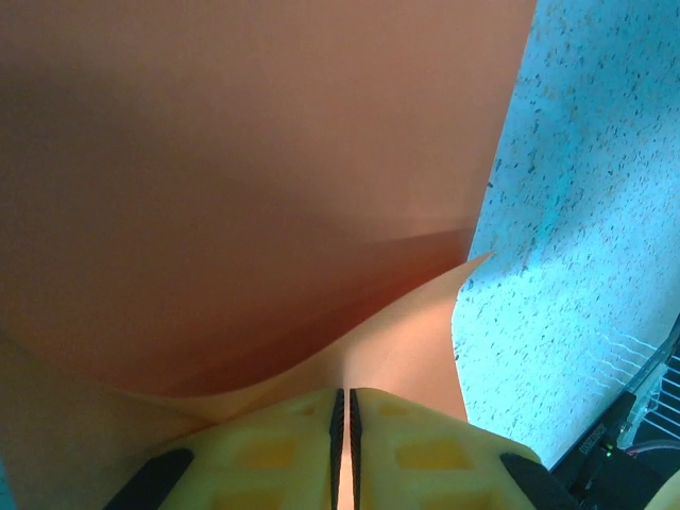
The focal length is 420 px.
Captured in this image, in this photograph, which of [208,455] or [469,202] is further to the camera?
[469,202]

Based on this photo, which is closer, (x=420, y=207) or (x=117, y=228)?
(x=117, y=228)

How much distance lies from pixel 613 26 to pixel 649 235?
167 millimetres

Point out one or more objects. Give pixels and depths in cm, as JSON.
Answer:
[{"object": "paper", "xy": [245, 181], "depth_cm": 5.9}]

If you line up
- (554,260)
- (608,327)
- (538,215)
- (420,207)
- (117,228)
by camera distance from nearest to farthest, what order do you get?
(117,228)
(420,207)
(538,215)
(554,260)
(608,327)

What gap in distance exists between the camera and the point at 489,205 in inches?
4.19

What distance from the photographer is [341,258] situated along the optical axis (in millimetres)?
78

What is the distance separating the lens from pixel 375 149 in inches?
2.88

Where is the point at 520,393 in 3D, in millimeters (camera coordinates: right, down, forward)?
(80, 62, 182)

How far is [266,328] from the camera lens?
7.2 centimetres

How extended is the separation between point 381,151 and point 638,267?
0.24 meters

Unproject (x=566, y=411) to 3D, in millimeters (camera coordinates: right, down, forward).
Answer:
(144, 100, 260)

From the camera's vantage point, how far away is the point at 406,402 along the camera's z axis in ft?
0.26

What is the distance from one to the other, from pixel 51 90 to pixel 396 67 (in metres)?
0.05

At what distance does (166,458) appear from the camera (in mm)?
62

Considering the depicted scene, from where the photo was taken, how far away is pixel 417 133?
3.08 inches

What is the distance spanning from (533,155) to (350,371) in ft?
0.25

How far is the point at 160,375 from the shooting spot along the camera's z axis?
6.2cm
